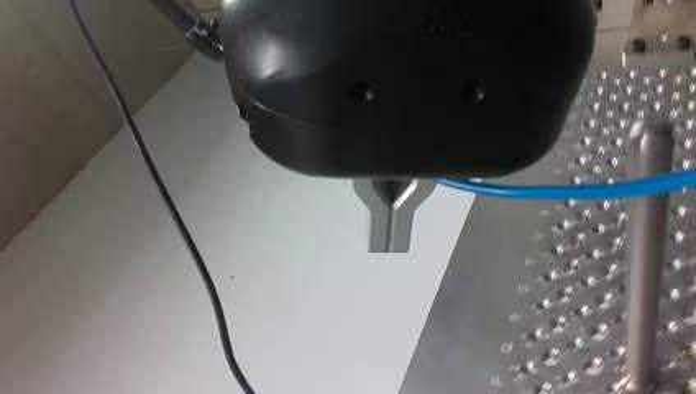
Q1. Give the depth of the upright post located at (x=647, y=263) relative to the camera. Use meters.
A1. Roughly 0.173 meters from the viewpoint.

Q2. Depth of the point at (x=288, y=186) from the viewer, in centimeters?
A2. That's 157.0 centimeters.

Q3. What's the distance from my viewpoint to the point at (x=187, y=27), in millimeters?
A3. The depth is 781 millimeters.

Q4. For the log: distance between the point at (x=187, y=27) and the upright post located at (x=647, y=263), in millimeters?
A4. It's about 770 millimeters.

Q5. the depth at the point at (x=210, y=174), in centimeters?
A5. Depth: 178.7 centimeters.

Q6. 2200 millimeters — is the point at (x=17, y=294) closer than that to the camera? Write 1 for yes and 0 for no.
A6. 1

